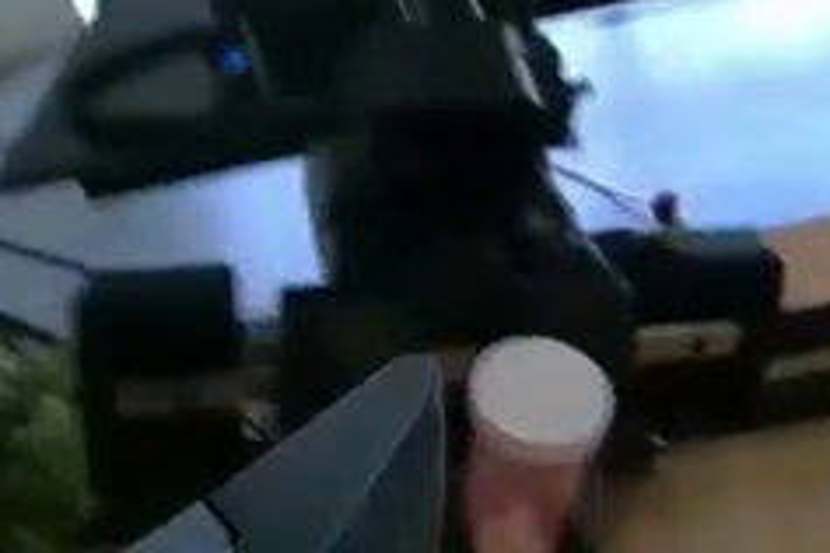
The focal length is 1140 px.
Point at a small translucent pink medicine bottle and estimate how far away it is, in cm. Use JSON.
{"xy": [544, 397], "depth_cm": 21.7}
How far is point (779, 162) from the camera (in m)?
2.423
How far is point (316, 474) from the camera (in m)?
0.079
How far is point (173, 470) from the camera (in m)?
0.281
